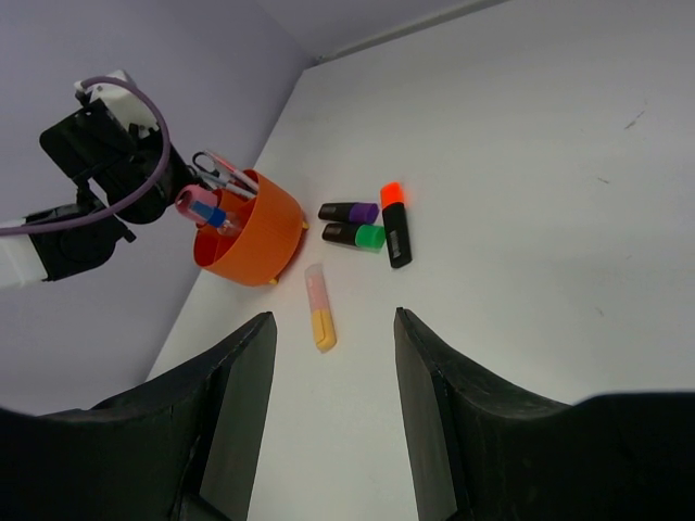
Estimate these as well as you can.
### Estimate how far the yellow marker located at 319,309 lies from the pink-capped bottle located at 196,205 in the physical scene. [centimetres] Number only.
18.9

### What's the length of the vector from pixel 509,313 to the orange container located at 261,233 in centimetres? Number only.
31.5

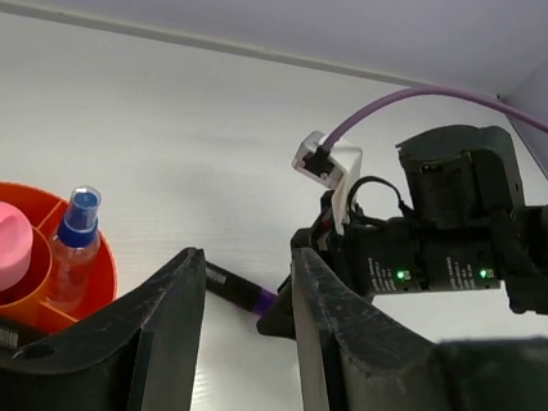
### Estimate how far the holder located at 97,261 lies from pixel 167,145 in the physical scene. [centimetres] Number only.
21.9

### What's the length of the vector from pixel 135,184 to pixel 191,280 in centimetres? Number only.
39.6

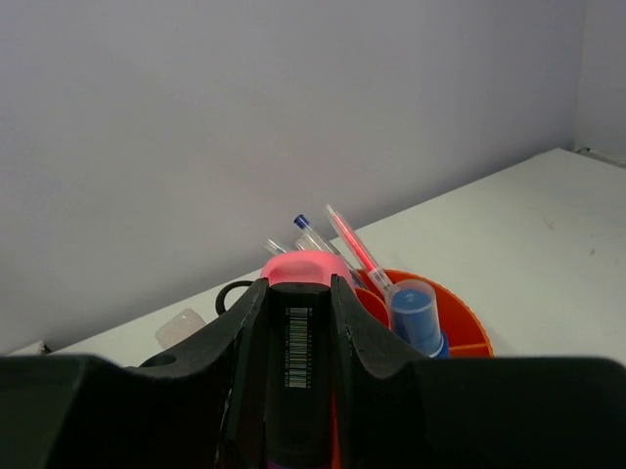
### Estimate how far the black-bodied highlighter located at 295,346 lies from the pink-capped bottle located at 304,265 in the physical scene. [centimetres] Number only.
5.1

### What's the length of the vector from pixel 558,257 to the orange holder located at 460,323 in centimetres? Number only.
19.9

